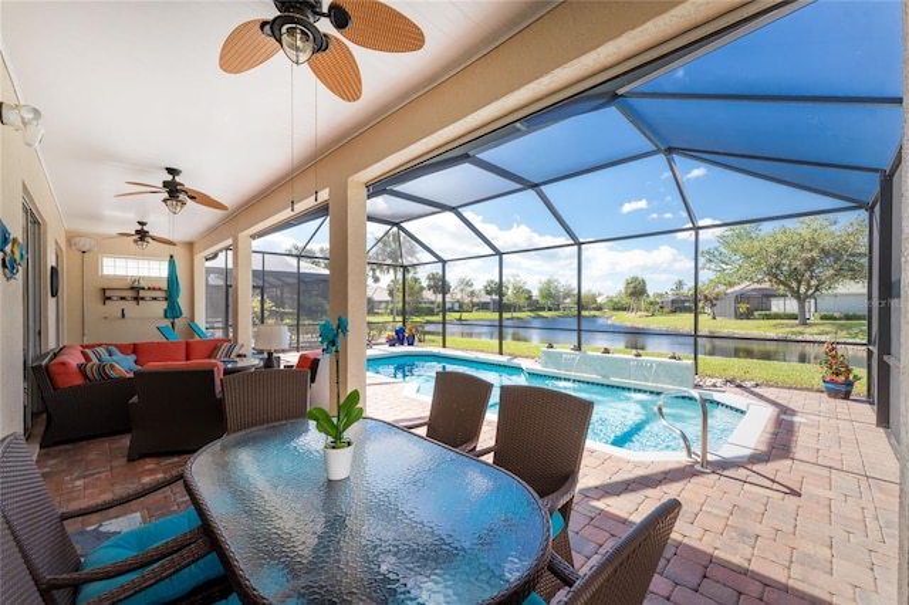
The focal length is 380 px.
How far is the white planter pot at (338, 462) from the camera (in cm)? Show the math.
Opposite edges: (338, 447), (338, 481)
Actual span ≈ 13.3 cm
Span in pixels = 481 − 447 = 34 px
Depth = focal length × actual span / span in pixels = 380 × 13.3 / 34 = 148.6 cm
